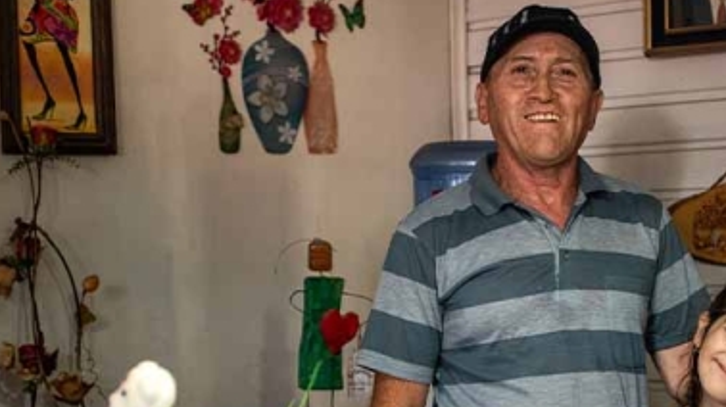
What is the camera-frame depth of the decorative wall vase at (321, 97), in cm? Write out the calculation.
Opposite edges: (321, 39), (321, 155)
Actual size parallel to the image plane ~ 31.7 cm
Size in the image = 155 - 39 = 116 px
Focal length ~ 1590 px
Depth = focal length * actual size / size in the image = 1590 * 31.7 / 116 = 434.5 cm
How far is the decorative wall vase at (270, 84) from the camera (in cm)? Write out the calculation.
Opposite edges: (273, 29), (273, 154)
Actual size parallel to the image plane ~ 33.3 cm
Size in the image = 154 - 29 = 125 px
Depth = focal length * actual size / size in the image = 1590 * 33.3 / 125 = 423.6 cm
